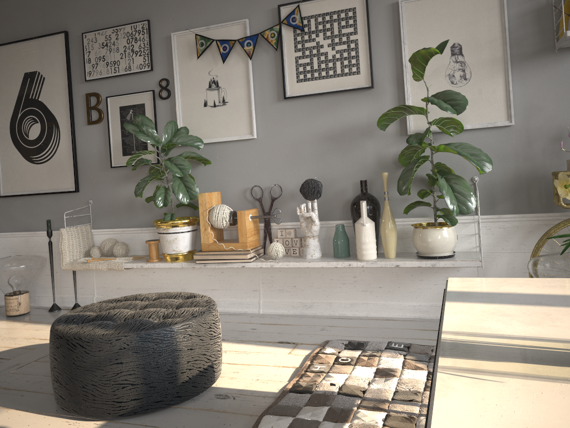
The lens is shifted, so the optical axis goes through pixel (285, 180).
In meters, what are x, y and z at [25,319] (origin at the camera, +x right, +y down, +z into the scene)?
(-1.86, 1.00, 3.53)

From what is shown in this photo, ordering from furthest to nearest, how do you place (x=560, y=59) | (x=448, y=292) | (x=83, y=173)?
(x=83, y=173) > (x=560, y=59) > (x=448, y=292)

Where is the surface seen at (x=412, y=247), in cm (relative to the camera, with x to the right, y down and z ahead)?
(76, 40, 295)

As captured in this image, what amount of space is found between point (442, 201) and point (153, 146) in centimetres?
179

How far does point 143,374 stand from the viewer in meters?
1.87

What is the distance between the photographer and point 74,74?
3.78 meters

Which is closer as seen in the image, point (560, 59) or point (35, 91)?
point (560, 59)

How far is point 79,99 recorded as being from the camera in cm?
377

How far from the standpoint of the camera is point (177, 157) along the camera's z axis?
308cm

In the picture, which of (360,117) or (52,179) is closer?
(360,117)

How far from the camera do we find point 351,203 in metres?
2.93

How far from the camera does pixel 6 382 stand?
2.35 metres

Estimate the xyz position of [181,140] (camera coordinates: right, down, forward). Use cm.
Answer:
(-65, -25, 312)

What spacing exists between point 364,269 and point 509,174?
1006mm

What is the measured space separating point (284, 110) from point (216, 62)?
592 mm

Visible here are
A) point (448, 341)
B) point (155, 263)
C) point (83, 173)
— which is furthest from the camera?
point (83, 173)

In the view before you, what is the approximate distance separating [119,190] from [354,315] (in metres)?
1.92

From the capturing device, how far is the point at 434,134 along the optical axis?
2898 millimetres

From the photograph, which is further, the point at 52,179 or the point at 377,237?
the point at 52,179

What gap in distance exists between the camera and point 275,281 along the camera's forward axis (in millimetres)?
3259

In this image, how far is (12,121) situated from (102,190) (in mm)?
1017

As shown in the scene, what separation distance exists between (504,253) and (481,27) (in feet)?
4.19

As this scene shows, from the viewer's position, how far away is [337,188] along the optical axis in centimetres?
310
